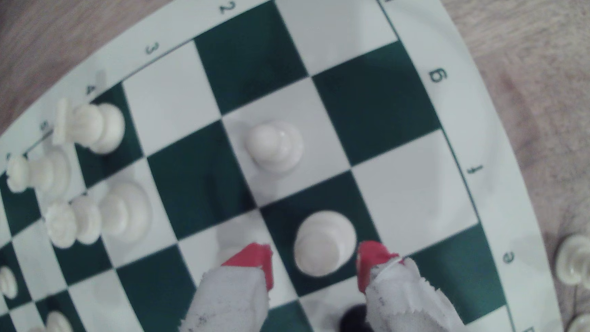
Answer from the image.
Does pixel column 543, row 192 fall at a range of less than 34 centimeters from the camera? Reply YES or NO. YES
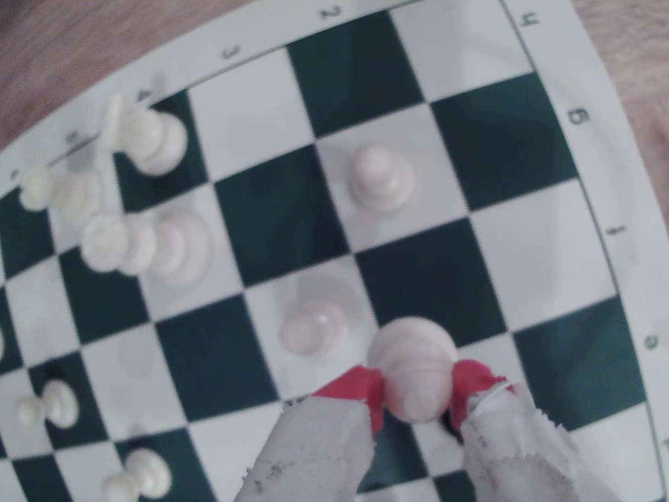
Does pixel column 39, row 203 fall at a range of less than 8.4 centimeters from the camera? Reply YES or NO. NO
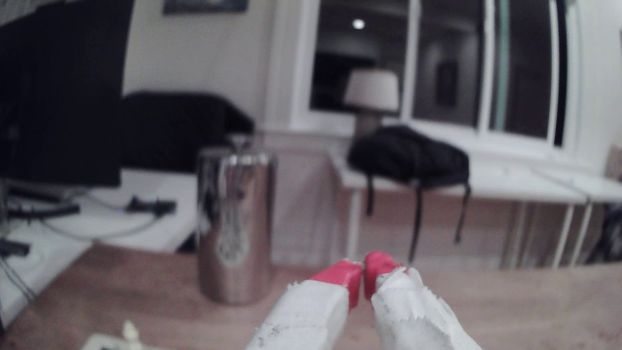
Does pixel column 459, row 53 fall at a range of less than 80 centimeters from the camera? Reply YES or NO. NO
